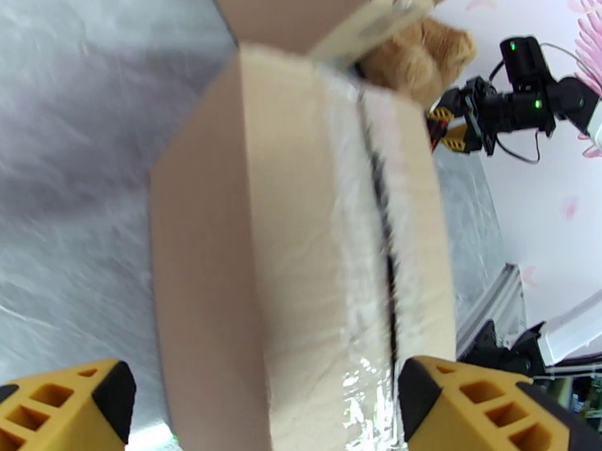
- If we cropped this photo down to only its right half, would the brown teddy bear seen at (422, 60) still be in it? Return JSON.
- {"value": "yes"}
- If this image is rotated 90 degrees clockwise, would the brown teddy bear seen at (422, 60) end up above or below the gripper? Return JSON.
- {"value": "below"}
